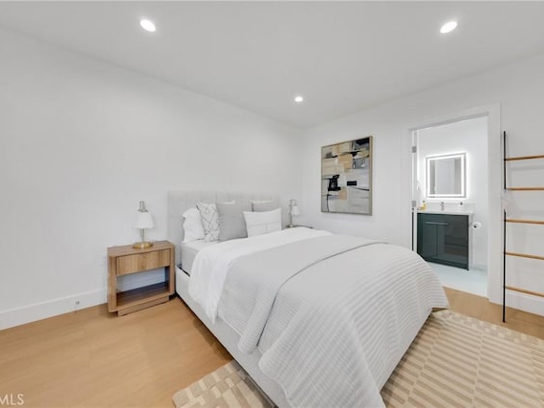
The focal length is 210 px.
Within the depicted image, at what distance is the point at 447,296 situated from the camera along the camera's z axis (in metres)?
2.40

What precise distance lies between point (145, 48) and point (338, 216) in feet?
11.0

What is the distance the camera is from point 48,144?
202 centimetres

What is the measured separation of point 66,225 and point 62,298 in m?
0.70

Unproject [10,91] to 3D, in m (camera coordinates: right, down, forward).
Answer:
(-2.22, -0.96, 1.89)

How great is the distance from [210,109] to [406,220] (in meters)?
3.14

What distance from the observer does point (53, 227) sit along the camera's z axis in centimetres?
206

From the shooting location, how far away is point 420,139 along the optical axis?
3.95m

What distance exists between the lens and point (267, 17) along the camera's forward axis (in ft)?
5.43

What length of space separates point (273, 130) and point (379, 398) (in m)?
3.69

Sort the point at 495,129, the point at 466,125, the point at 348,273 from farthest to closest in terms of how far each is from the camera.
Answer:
the point at 466,125 > the point at 495,129 > the point at 348,273

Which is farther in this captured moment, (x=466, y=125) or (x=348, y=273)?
(x=466, y=125)

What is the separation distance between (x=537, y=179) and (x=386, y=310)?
2281 millimetres

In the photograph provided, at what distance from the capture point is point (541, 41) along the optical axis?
182cm

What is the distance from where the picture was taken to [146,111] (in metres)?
2.51

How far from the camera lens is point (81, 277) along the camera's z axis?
7.16ft

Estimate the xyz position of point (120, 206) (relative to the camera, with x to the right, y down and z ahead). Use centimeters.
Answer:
(-163, 3, 237)

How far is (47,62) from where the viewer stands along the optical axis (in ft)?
6.65

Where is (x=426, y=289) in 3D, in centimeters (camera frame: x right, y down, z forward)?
(127, 70, 170)

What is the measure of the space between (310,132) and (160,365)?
4.03 m

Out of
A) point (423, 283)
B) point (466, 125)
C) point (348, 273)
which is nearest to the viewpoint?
point (348, 273)

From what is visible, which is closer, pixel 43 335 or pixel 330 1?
pixel 330 1

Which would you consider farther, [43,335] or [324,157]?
[324,157]
